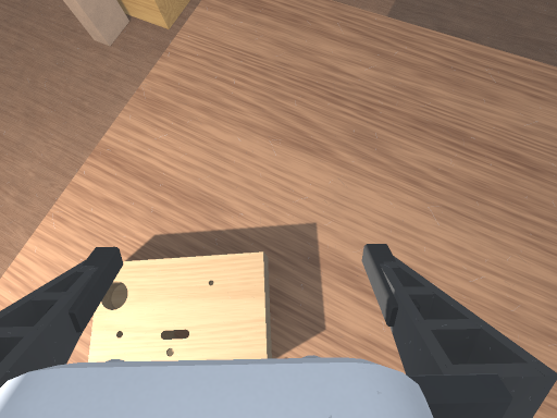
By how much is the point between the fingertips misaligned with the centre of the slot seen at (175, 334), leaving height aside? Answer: 0.12 metres
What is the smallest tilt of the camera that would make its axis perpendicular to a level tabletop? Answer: 19 deg
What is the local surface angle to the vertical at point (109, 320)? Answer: 90 deg
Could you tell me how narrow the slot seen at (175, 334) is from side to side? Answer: 0.01 metres
